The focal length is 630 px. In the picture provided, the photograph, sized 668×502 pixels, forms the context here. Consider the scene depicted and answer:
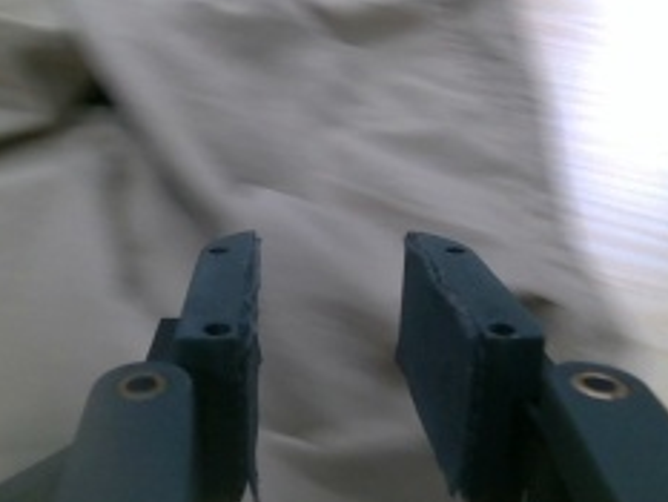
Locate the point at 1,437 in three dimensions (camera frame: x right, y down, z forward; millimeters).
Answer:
(-96, 54, 172)

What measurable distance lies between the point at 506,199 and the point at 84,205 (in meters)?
0.155

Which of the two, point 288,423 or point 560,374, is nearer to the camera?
point 560,374

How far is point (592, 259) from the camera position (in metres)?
0.224

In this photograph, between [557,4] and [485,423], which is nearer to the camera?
[485,423]

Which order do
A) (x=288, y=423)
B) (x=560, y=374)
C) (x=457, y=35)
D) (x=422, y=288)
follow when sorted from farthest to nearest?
(x=457, y=35) → (x=288, y=423) → (x=422, y=288) → (x=560, y=374)

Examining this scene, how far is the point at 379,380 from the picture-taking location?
0.185 m

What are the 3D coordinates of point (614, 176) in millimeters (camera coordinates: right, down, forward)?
(107, -29, 250)

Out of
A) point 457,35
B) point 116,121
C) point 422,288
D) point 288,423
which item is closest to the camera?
point 422,288

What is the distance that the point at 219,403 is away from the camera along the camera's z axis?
0.252ft

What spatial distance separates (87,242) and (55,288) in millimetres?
21

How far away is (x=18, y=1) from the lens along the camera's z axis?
0.859 feet

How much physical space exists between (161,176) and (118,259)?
39 mm

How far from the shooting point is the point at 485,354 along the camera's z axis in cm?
7.7

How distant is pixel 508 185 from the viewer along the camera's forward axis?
0.787 feet

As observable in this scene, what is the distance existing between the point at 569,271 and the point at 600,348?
0.099 ft

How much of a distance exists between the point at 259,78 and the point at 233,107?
2.1 centimetres

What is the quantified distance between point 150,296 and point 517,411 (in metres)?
0.149

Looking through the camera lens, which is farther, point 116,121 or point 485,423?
point 116,121

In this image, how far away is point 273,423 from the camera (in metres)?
0.174

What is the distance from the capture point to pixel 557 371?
0.077 meters

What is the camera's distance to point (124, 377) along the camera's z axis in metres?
0.070

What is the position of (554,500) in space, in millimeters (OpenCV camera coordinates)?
(25, 28, 73)
